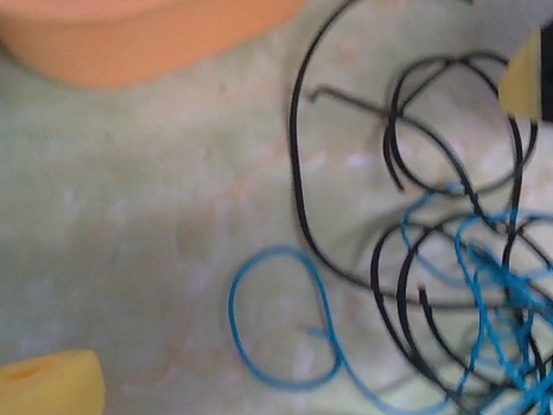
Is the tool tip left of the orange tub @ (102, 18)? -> No
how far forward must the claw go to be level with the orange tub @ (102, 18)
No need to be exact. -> 8 cm
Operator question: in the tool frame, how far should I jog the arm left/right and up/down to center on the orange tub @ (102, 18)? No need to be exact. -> 7 cm left / 5 cm up
